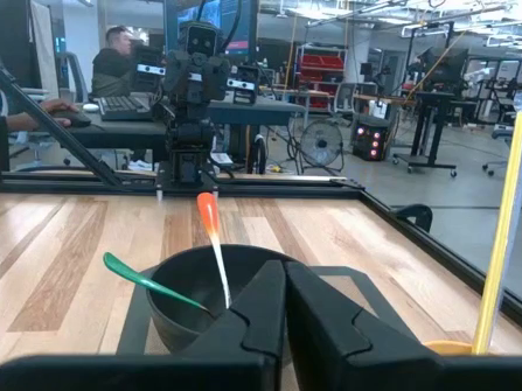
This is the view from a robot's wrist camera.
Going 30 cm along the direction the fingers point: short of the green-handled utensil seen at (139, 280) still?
no
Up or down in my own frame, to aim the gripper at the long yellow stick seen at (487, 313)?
down
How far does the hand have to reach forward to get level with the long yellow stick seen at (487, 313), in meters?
approx. 0.088 m
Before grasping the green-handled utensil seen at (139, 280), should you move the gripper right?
no
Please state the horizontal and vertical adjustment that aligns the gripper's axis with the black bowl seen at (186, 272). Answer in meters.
left by 0.072 m, down by 0.128 m
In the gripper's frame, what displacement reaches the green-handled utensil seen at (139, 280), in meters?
left by 0.098 m, down by 0.102 m, forward by 0.170 m
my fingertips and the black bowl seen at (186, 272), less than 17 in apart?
yes
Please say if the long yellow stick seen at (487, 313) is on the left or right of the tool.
right
